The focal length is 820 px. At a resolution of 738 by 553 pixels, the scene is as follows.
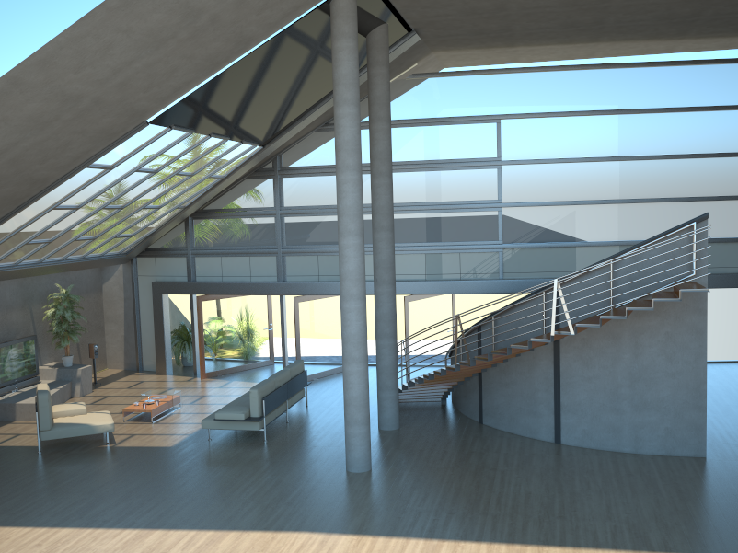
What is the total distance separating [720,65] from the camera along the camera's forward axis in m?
17.0

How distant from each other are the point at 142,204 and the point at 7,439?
5.07 metres

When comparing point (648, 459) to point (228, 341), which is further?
point (228, 341)

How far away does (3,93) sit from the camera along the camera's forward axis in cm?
906

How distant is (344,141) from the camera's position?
37.9 feet

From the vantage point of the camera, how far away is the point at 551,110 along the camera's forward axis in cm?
1726

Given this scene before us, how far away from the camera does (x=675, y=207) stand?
17266 mm

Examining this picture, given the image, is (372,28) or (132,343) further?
(132,343)

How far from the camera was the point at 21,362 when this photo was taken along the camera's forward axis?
55.5 ft

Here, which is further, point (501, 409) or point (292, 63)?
point (501, 409)

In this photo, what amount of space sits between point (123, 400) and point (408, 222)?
717cm

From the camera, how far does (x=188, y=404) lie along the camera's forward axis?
54.6 feet

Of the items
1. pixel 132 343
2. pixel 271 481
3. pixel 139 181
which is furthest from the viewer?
pixel 132 343

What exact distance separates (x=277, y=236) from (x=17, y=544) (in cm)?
1008

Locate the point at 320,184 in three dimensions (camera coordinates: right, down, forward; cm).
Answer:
(-108, -206, 1829)

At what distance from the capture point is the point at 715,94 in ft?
56.0

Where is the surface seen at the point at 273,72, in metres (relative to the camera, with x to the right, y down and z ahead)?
(-1.52, -3.25, 13.02)

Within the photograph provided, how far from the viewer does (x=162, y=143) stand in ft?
43.9

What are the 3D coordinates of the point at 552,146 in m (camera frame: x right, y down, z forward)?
(3.88, -2.74, 17.30)

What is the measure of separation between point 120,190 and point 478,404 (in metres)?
7.45

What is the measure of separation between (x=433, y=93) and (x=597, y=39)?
137 inches

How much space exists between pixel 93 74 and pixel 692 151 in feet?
40.9

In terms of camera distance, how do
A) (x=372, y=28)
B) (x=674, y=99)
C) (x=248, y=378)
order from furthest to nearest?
1. (x=248, y=378)
2. (x=674, y=99)
3. (x=372, y=28)
